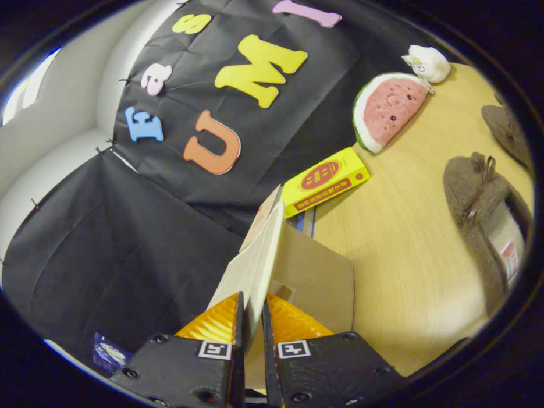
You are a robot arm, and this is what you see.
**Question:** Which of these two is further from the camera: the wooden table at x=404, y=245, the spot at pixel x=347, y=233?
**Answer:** Comparing how far the wooden table at x=404, y=245 and the spot at pixel x=347, y=233 are from the camera, the farther is the spot at pixel x=347, y=233.

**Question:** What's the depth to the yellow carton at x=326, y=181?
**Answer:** The depth of the yellow carton at x=326, y=181 is 464 mm.

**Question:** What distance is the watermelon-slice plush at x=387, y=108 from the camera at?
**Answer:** In camera coordinates, the watermelon-slice plush at x=387, y=108 has a depth of 332 mm.

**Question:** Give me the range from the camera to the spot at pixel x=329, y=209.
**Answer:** The spot at pixel x=329, y=209 has a depth from the camera of 527 mm.

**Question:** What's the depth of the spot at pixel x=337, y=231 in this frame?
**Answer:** By my estimate, the spot at pixel x=337, y=231 is 435 mm from the camera.

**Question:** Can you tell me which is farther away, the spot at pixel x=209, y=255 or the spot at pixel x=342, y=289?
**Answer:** From the camera's viewpoint, the farther of the spot at pixel x=209, y=255 and the spot at pixel x=342, y=289 is the spot at pixel x=209, y=255.

